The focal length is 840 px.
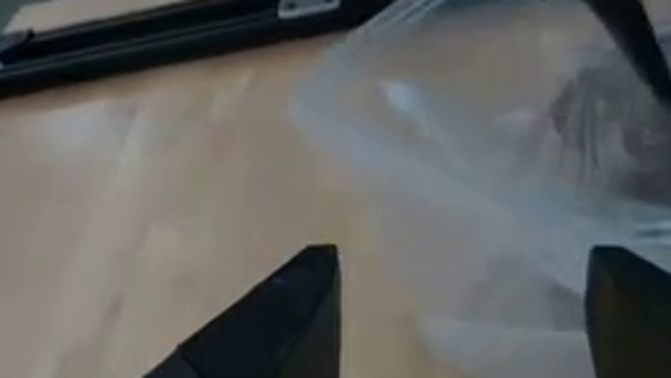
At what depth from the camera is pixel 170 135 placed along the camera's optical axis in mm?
602

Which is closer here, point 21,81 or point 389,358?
point 389,358

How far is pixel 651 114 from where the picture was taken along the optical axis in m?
0.32

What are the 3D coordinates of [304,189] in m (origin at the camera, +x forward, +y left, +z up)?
(0.515, 0.018, 0.000)

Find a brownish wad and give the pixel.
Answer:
(618, 122)

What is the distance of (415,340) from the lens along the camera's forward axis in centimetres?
40.4

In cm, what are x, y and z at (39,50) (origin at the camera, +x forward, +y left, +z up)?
(73.4, 25.5, 12.1)

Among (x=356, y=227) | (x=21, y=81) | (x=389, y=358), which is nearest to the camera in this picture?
(x=389, y=358)

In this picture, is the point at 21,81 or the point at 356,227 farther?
the point at 21,81

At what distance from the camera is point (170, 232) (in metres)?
0.52

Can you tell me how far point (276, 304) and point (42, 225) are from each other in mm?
507

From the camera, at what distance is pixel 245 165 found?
21.69 inches

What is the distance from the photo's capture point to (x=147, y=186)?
56.2cm

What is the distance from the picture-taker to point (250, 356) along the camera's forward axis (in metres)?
0.07

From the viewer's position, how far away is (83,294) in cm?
49.6

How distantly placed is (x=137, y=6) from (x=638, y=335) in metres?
0.76

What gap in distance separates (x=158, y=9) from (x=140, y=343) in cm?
37.3
